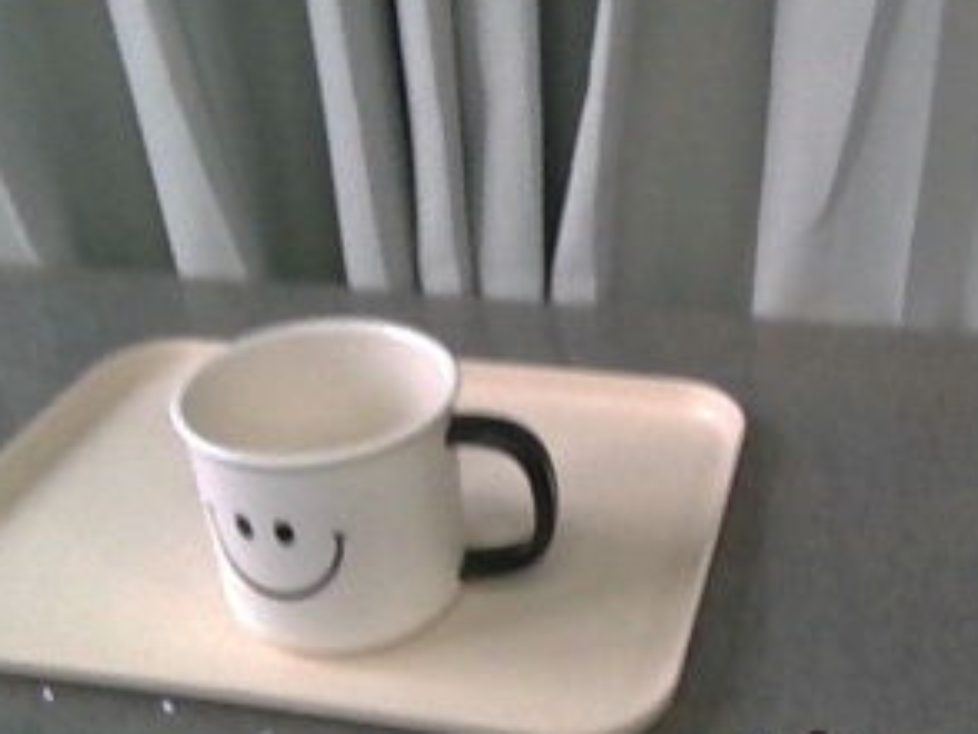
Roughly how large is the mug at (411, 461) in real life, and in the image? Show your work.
True span ≈ 10.9 cm
Edge pixels: (206, 523), (526, 427)
Span in pixels = sqrt((526 - 206)^2 + (523 - 427)^2) = 334 px
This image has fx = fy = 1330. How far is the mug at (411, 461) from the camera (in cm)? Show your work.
Depth = focal length * true span / span in pixels = 1330 * 10.9 / 334 = 43.4 cm
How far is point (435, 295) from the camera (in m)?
0.72
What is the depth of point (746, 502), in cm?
55.0
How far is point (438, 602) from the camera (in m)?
0.47
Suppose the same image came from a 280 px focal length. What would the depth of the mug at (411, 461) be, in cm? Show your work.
Depth = focal length * true span / span in pixels = 280 * 10.9 / 334 = 9.1 cm
